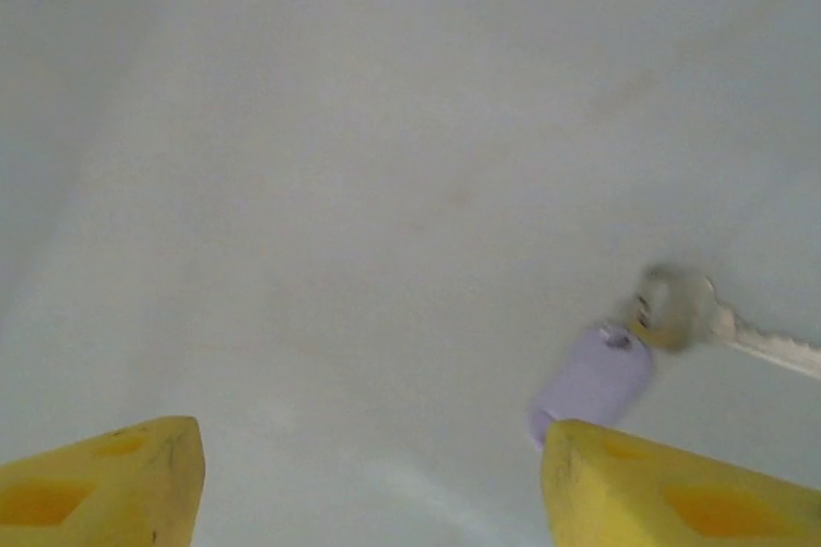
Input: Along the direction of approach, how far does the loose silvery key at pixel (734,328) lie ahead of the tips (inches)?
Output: Approximately 2.8 inches
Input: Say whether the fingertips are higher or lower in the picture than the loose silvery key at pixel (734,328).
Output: Lower
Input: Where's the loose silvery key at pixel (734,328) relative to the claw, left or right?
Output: Right
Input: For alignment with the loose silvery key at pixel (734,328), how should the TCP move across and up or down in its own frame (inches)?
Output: 4.1 inches right / 1.1 inches down
